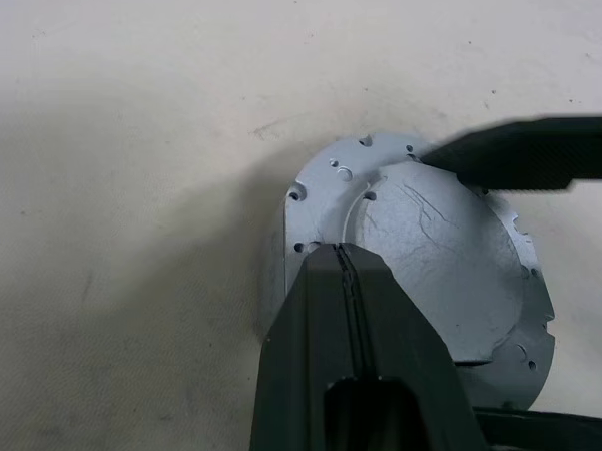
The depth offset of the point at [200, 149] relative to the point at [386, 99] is -4 centimetres.
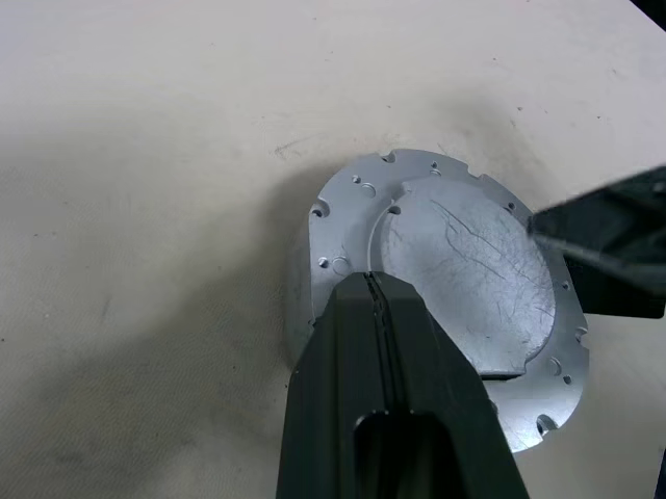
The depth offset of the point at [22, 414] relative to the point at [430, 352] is 3 centimetres.
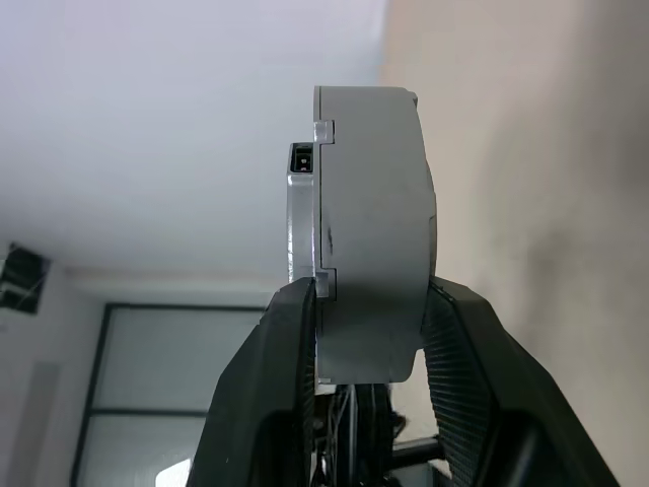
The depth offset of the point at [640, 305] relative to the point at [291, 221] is 4 centimetres.
